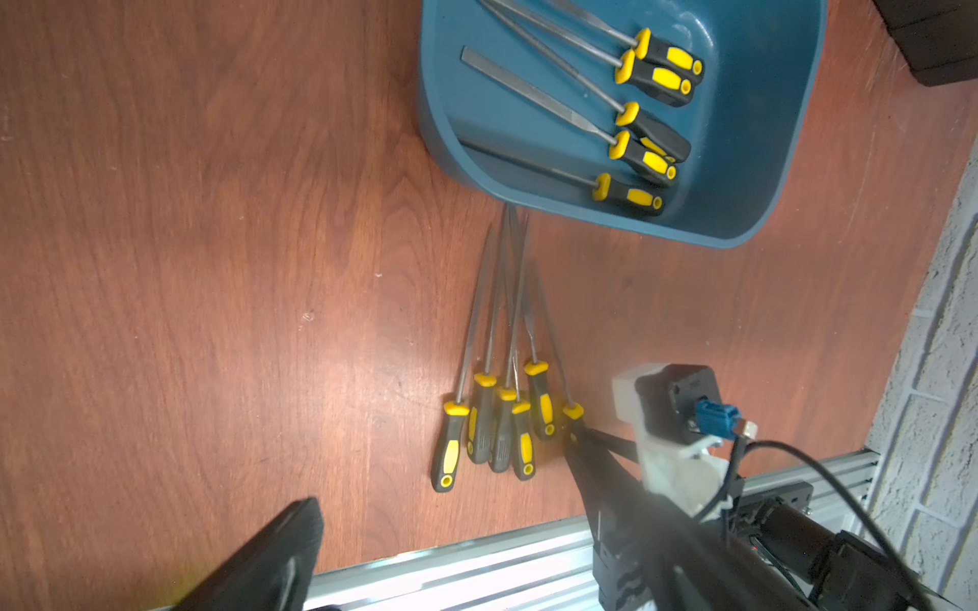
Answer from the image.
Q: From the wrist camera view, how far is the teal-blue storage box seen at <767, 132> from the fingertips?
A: 293 mm
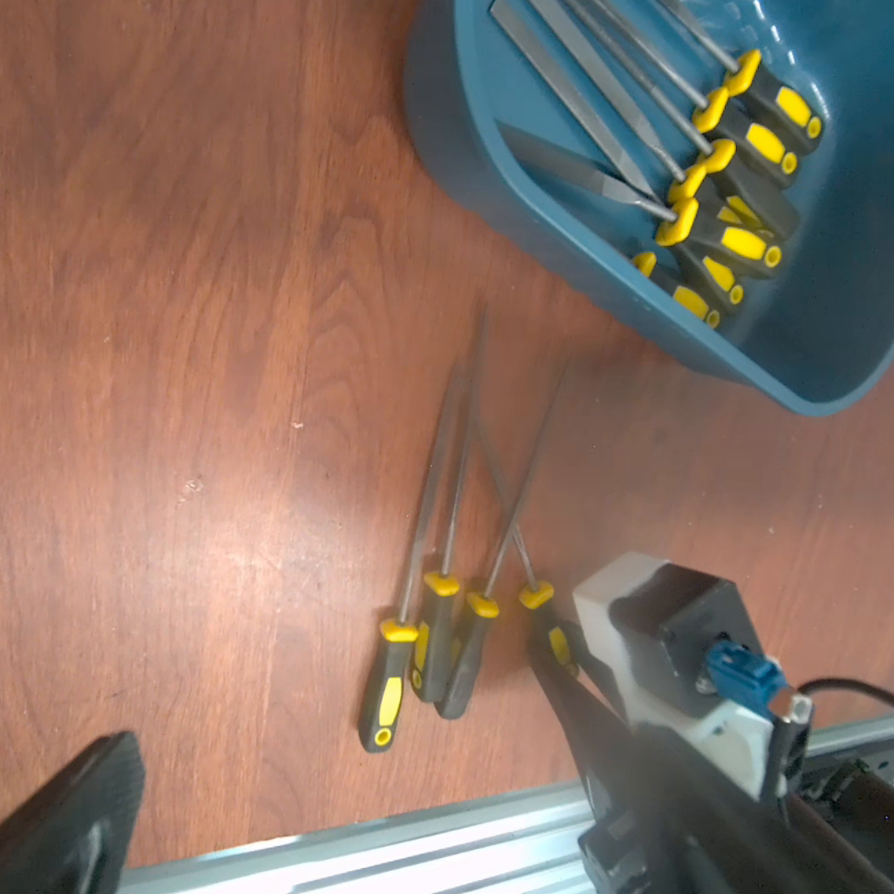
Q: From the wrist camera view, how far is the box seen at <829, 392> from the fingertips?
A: 252 mm
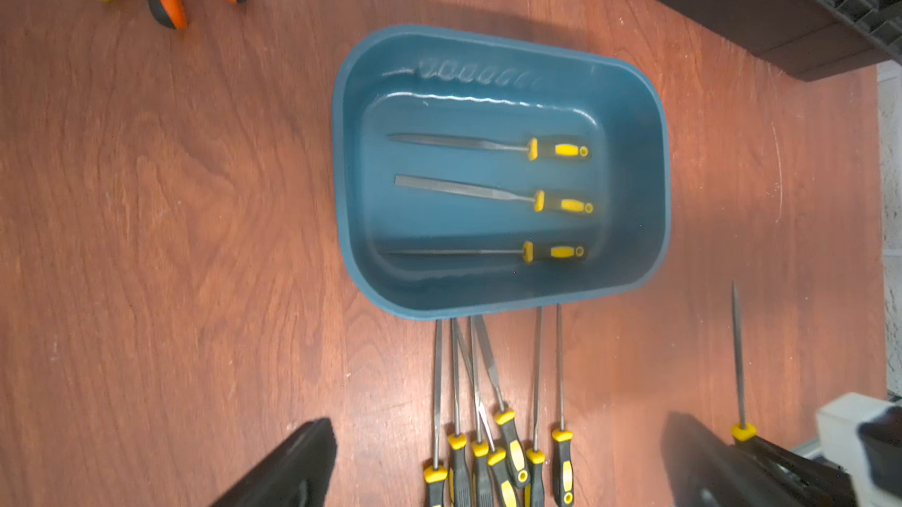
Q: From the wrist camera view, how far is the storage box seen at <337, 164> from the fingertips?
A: 160 mm
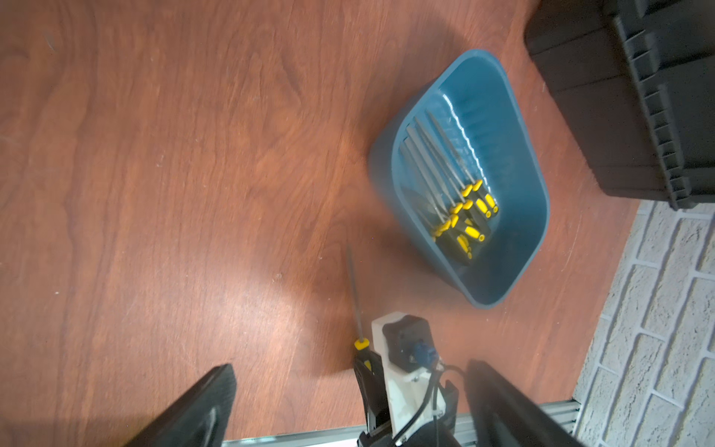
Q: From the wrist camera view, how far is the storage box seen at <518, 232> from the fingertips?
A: 330 mm
